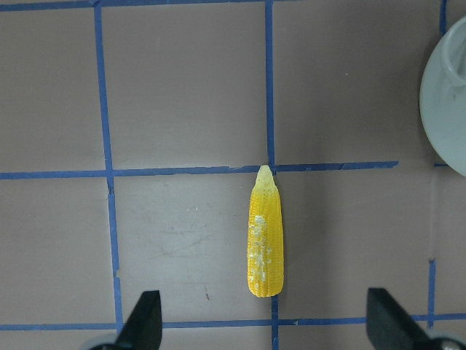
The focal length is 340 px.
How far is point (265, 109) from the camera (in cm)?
48.0
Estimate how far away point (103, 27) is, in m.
0.467
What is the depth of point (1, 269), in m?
0.509
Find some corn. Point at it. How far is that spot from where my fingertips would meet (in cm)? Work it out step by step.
Where the fingertips would meet: pixel (261, 297), depth ≈ 16.0 cm
Corn: pixel (266, 227), depth ≈ 47.5 cm
Forward = object depth - fingertip depth = 47.5 - 16.0 = 31.5 cm
Right of the fingertips ≈ 3.0 cm
Down from the fingertips ≈ 1.7 cm
Distance = sqrt(forward^2 + right^2 + down^2) = sqrt(31.5^2 + 3.0^2 + 1.7^2) = 31.7 cm
